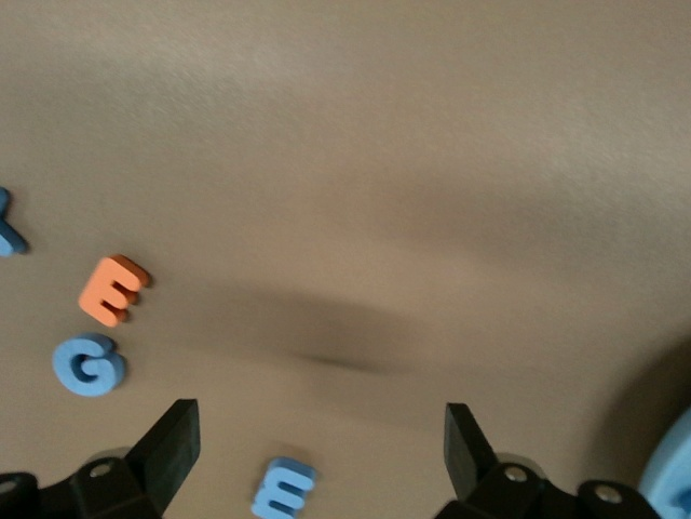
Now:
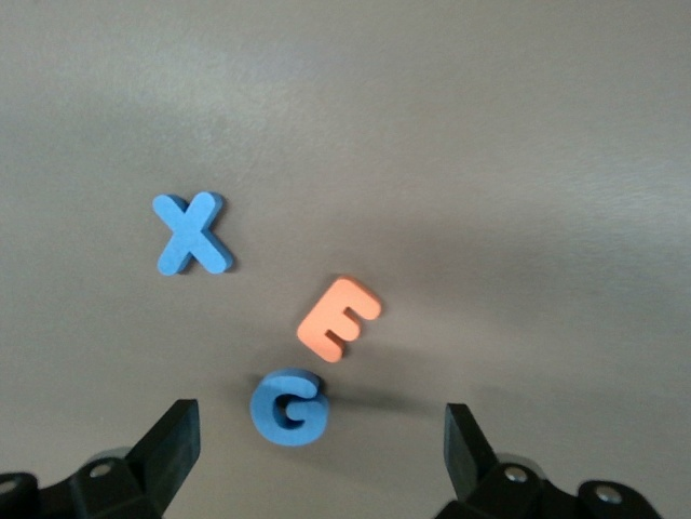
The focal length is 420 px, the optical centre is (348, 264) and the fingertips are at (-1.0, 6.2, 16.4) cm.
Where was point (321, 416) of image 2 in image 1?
[110, 371]
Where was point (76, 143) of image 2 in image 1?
out of view
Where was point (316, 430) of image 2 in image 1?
[108, 382]
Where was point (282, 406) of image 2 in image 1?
[79, 363]
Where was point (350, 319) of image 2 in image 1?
[118, 291]
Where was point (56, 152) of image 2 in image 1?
out of view
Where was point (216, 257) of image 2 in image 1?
[3, 243]
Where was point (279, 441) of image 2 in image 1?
[80, 392]
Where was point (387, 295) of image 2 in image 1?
[155, 269]
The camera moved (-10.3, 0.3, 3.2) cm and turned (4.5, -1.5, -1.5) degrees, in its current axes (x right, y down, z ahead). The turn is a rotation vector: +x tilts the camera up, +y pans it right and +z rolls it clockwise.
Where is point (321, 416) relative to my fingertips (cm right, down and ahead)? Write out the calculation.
Same point in image 1: (110, 371)
Lens distortion: small
Corrected for the turn = (110, 371) rotated by (-4.5, 1.5, 1.5) degrees = (116, 399)
Parallax in x = 116 - 321 = -205 px
Pixels from centre = 116 - 348 = -232 px
Depth = (focal length * move right - pixels from centre * move ahead) / parallax = (420 * (-10.3) - (-232) * 3.2) / (-205) = (-4326 - (-742.4)) / (-205) = -3583.6 / (-205) = 17.5 cm
Right of the camera = (x - centre x) * depth / focal length = (321 - 348) * 17.5 / 420 = -1.1 cm
Down from the camera = (y - centre y) * depth / focal length = (416 - 264) * 17.5 / 420 = 6.3 cm
Offset = (right, down, depth) - fingertips = (-1.1, 6.3, 17.5) - (-1.0, 6.2, 16.4) = (-0.1, 0.1, 1.1) cm
Would the fingertips close on that exact spot? maybe
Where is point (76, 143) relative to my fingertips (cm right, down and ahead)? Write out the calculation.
Same point in image 1: out of view, so can't triangulate
Estimated depth ~ 16.8 cm
Right of the camera ~ -11.1 cm
Down from the camera ~ -4.9 cm
Offset = (right, down, depth) - fingertips = (-11.1, -4.9, 16.8) - (-1.0, 6.2, 16.4) = (-10.1, -11.1, 0.4) cm
Would the fingertips close on that exact spot? no
